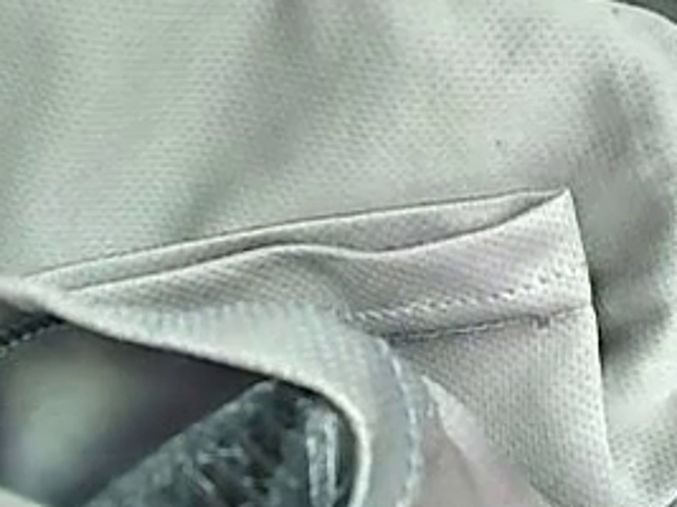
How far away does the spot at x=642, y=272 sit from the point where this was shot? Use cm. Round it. 16
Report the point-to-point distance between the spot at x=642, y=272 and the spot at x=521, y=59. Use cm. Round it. 3
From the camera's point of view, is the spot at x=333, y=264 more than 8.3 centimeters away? yes
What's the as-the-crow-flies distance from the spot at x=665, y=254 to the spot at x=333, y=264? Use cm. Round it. 5
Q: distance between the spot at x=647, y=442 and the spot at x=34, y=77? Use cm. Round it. 10
